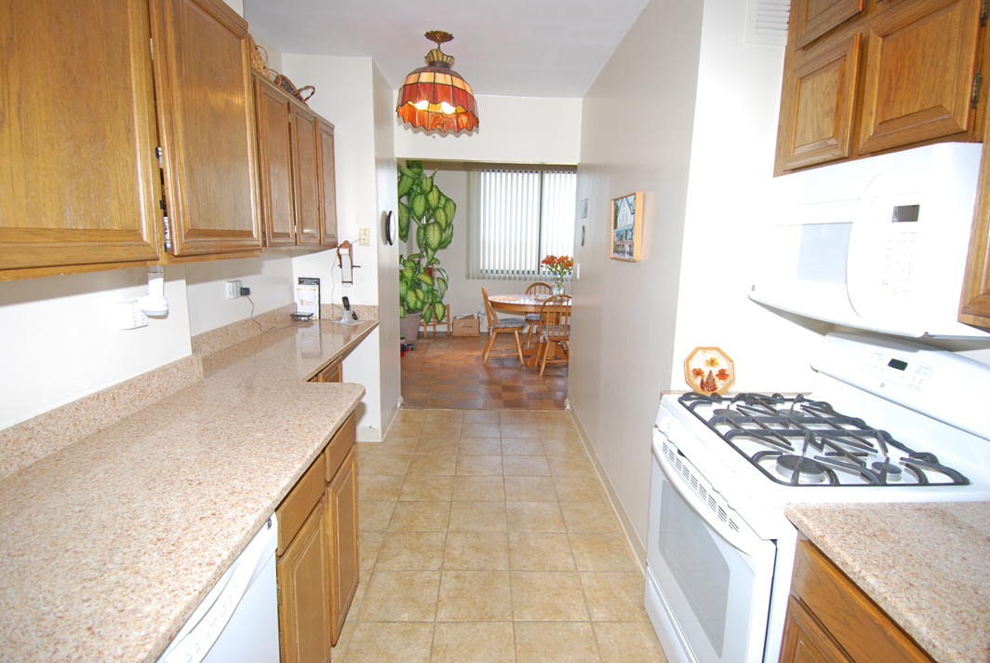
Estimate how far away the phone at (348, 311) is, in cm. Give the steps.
Edge pixels: (346, 295), (344, 323)
Real size across the line of sight: about 18.9 cm
Size in the image = sqrt((346 - 344)^2 + (323 - 295)^2) = 28 px
Focal length: about 500 px
Depth = focal length * real size / size in the image = 500 * 18.9 / 28 = 337.5 cm
